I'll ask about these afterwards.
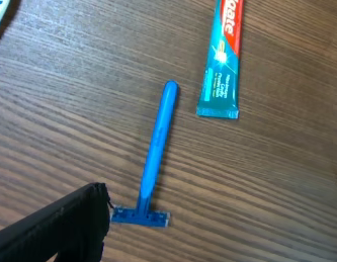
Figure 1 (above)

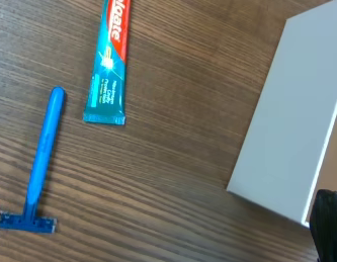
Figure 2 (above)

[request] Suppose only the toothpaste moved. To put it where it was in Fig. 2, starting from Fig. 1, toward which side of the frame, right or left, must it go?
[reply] left
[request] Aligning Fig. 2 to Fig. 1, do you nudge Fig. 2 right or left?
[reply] right
